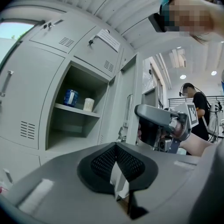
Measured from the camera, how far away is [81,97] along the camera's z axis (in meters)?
0.625

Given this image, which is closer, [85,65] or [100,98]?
[85,65]

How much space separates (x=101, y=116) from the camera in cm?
36.4

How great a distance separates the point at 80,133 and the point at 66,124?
0.163 m

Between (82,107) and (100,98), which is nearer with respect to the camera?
(100,98)

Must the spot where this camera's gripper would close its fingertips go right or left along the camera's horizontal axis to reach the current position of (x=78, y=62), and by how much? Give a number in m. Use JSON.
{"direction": "left", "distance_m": 0.188}

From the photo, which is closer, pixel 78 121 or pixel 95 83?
pixel 95 83

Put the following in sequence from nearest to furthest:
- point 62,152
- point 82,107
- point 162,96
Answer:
point 62,152 → point 82,107 → point 162,96

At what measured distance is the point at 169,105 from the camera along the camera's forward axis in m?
4.495

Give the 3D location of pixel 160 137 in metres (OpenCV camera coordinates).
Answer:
(0.132, 0.073, 0.149)

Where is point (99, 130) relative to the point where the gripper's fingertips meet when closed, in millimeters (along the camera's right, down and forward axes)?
(-81, 48, 238)

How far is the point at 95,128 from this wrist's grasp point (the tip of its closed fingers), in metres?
0.356

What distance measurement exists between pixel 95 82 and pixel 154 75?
5.146 m

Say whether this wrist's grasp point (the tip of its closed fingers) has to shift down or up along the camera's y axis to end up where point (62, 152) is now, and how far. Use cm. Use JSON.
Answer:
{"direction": "down", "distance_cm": 13.4}

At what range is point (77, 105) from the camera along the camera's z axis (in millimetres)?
609

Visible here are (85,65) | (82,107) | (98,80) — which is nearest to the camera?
(85,65)

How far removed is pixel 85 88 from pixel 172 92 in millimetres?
6932

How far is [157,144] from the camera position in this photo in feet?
0.493

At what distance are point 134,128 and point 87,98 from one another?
33.0cm

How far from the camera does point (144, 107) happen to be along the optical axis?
0.129 meters

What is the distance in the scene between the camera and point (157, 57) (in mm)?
2738

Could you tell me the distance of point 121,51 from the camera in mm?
456

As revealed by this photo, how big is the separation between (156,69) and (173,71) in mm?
1598

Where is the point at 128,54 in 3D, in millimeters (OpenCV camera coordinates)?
(149, -568, 514)

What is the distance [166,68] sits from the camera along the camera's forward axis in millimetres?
3258

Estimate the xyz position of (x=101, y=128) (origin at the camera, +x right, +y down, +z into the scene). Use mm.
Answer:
(-53, 87, 335)

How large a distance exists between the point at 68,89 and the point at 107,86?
223 millimetres
